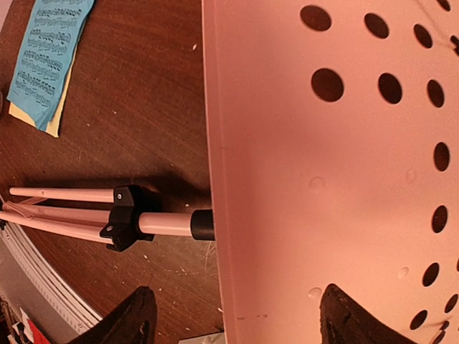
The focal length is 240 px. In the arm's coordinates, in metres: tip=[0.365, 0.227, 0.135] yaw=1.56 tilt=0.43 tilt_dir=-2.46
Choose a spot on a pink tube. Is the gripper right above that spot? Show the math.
Pink tube: at (163, 223)
Where the gripper would land: (253, 267)
Gap right in the picture ≈ -0.083 m
Gap up in the picture ≈ 0.005 m
Picture right, in the arm's axes = (cos(yaw), sin(yaw)) = (cos(1.56), sin(1.56)) = (0.011, 1.000)
Picture up, in the arm's axes = (-sin(yaw), cos(yaw)) = (-1.000, 0.011)
Move = gap right × picture right + gap up × picture up = -0.083 × (0.011, 1.000) + 0.005 × (-1.000, 0.011) = (-0.006, -0.083) m
New position = tip + move = (0.365, 0.227) + (-0.006, -0.083) = (0.359, 0.144) m
Distance to move = √((-0.006)² + (-0.083)²) = 0.083 m
Lined up (within 0.02 m)? 0.083 ≥ 0.02, so no
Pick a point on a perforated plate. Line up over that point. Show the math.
Perforated plate: at (333, 103)
Where the gripper would land: (253, 267)
Gap right in the picture ≈ 0.042 m
Gap up in the picture ≈ 0.087 m
Picture right, in the arm's axes = (cos(yaw), sin(yaw)) = (cos(1.56), sin(1.56)) = (0.011, 1.000)
Picture up, in the arm's axes = (-sin(yaw), cos(yaw)) = (-1.000, 0.011)
Move = gap right × picture right + gap up × picture up = 0.042 × (0.011, 1.000) + 0.087 × (-1.000, 0.011) = (-0.087, 0.043) m
New position = tip + move = (0.365, 0.227) + (-0.087, 0.043) = (0.278, 0.270) m
Distance to move = √((-0.087)² + 0.043²) = 0.097 m
Lined up before the move (within 0.02 m)? 0.097 ≥ 0.02, so no
